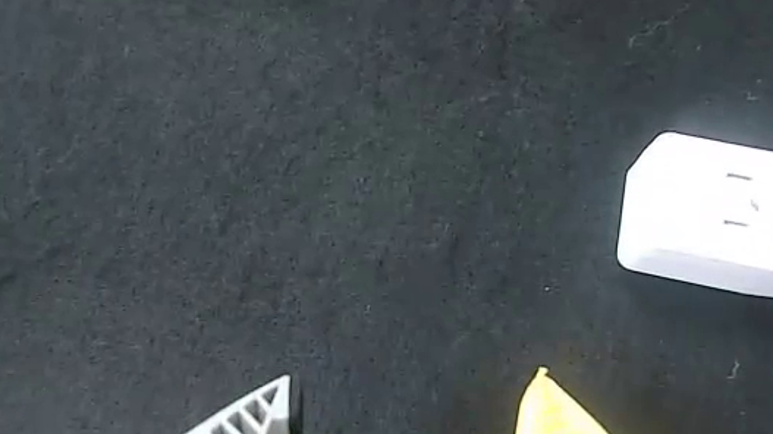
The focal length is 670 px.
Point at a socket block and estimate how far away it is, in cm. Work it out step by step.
Location: (722, 217)
Endpoints: (711, 286), (738, 145)
Size in pixels = √((738 − 711)² + (286 − 145)²) = 144 px
True size ≈ 3.3 cm
Depth = focal length × true size / size in pixels = 670 × 3.3 / 144 = 15.4 cm
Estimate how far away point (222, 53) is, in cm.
20.9
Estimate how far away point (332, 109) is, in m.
0.197
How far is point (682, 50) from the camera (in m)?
0.184
